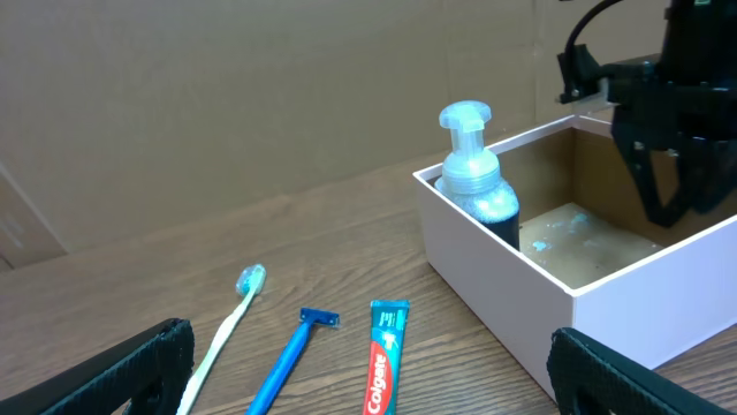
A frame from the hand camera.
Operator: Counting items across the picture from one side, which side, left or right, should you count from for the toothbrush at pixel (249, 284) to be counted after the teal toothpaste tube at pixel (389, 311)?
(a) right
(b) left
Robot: a
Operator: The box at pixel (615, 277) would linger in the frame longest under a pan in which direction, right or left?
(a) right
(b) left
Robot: a
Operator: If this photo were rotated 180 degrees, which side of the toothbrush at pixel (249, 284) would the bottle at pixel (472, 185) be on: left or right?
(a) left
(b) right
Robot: a
